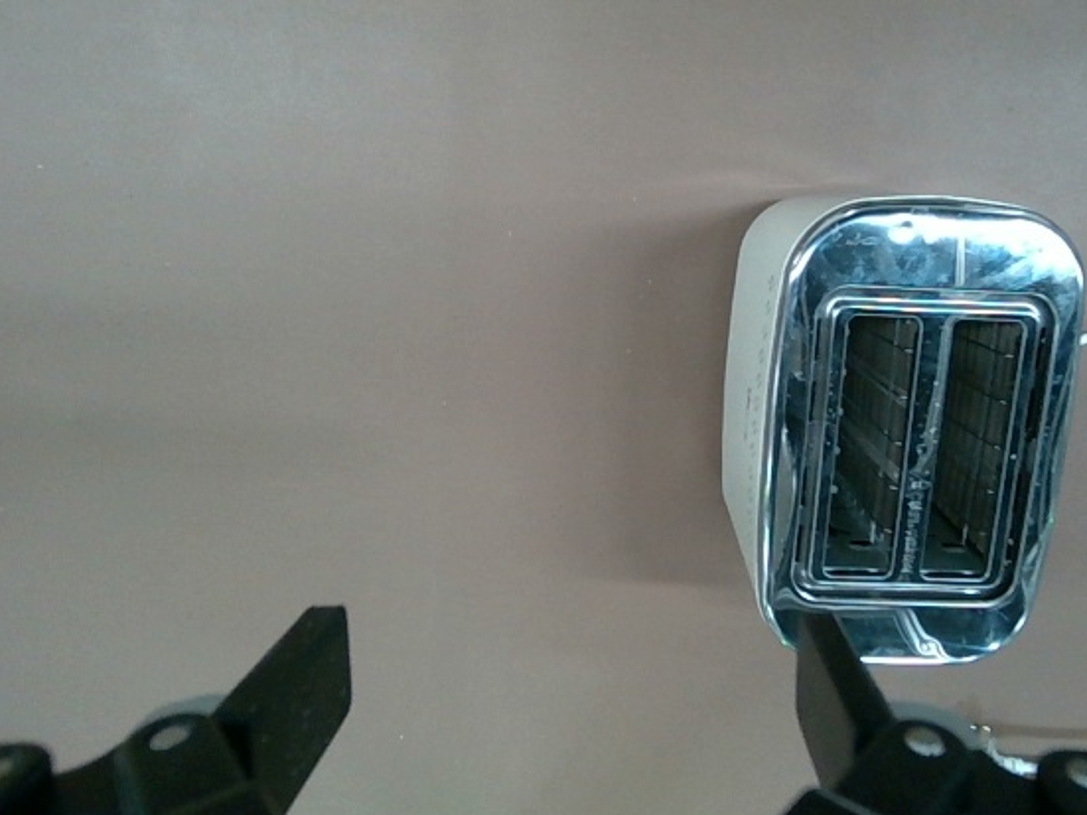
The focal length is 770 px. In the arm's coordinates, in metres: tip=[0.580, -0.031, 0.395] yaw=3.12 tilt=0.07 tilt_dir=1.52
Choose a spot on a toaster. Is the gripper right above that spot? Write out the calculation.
Toaster: pixel (908, 429)
Spot straight below the gripper: (611, 334)
Gap right in the picture ≈ 0.155 m
Gap up in the picture ≈ -0.023 m
Picture right, in the arm's axes = (cos(yaw), sin(yaw)) = (cos(3.12), sin(3.12)) = (-1.000, 0.022)
Picture up, in the arm's axes = (-sin(yaw), cos(yaw)) = (-0.022, -1.000)
Move = gap right × picture right + gap up × picture up = 0.155 × (-1.000, 0.022) + (-0.023) × (-0.022, -1.000) = (-0.154, 0.026) m
Target = tip + move = (0.580, -0.031) + (-0.154, 0.026) = (0.426, -0.005) m
Distance to move = √((-0.154)² + 0.026²) = 0.156 m
Lined up (within 0.02 m)? 0.156 ≥ 0.02, so no
